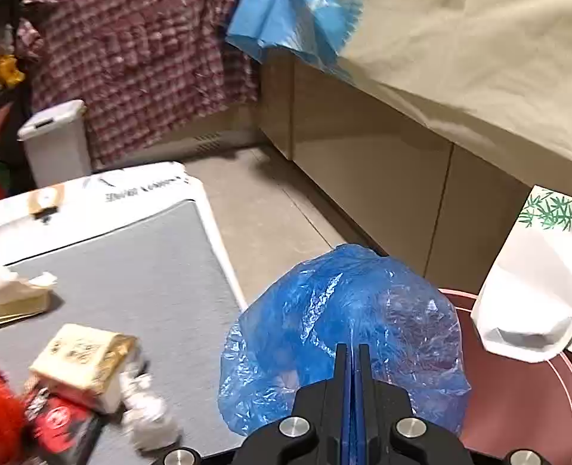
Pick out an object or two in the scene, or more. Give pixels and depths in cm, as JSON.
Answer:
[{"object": "round pink plastic basin", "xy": [532, 411], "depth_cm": 26.3}, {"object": "crumpled white paper wad", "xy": [148, 411], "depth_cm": 17.5}, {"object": "carton", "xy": [544, 292], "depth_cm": 14.5}, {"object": "crumpled translucent blue plastic bag", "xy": [348, 328], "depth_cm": 13.4}, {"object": "dark red-and-black wrapper", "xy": [61, 426], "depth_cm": 18.8}, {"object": "tan printed paper packet", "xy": [82, 354], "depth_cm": 20.8}]

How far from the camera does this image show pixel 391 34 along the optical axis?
1.377 feet

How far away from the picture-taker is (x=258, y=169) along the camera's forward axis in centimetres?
125.2

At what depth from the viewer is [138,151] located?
1207mm

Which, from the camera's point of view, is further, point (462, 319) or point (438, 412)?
point (462, 319)

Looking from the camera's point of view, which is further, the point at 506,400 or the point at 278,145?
the point at 278,145

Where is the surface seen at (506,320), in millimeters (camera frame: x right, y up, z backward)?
(109, -43, -155)

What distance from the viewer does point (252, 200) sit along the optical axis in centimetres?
107.0

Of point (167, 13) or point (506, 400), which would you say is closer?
point (506, 400)

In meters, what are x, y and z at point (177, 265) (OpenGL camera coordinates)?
(-0.097, -0.028, -0.317)

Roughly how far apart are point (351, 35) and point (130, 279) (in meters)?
0.448

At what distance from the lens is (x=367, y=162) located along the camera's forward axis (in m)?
0.668

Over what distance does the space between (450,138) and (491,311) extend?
0.849 ft

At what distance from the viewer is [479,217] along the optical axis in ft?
1.374

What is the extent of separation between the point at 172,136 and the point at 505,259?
1.280 m

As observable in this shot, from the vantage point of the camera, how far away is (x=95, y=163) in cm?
114.4

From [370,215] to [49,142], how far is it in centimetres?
89.5

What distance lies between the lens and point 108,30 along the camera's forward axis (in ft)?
3.125
